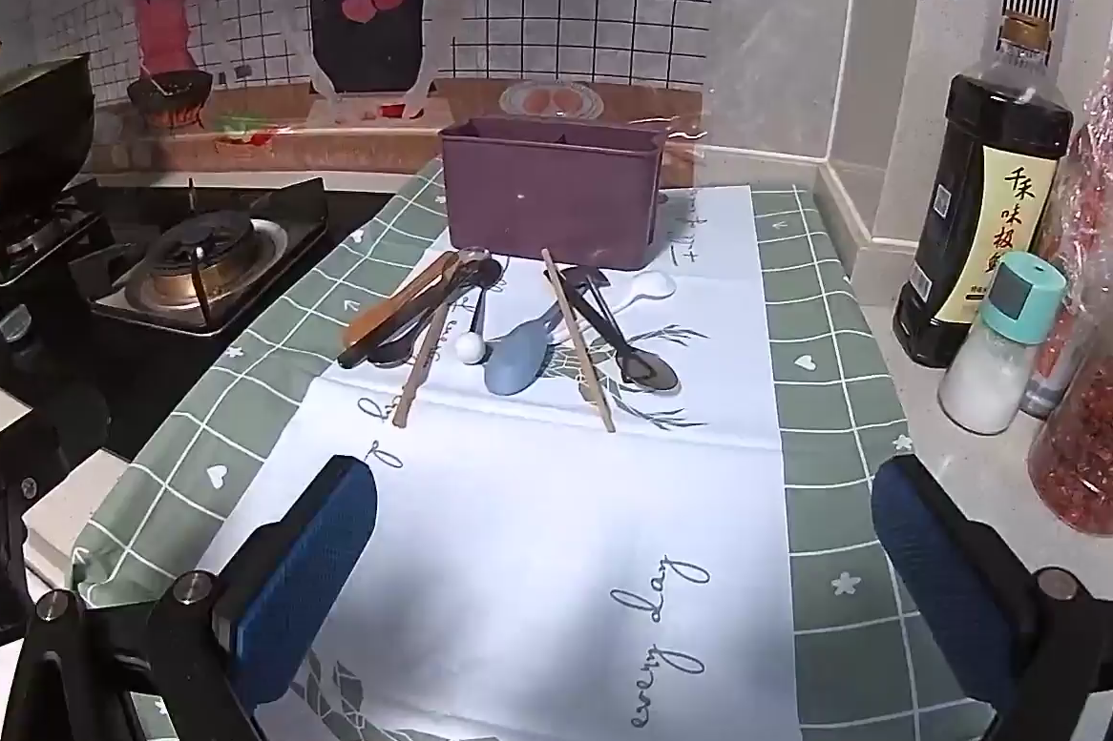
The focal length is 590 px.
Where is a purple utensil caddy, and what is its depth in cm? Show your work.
Position in the image: (529, 185)
Opposite edges: (445, 180), (657, 201)
Size in the image = √((657 - 445)² + (201 - 180)²) = 213 px
True size ≈ 18.4 cm
Distance from the camera = focal length · true size / size in the image = 590 · 18.4 / 213 = 51.0 cm
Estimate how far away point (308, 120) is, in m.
0.672
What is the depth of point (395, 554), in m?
0.256
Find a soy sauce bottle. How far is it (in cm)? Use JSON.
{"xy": [1006, 112], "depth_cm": 30.4}
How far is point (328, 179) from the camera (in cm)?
66.7
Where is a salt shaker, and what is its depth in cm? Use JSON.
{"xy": [985, 379], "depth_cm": 33.2}
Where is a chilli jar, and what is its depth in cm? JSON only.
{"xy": [1106, 447], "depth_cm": 24.7}
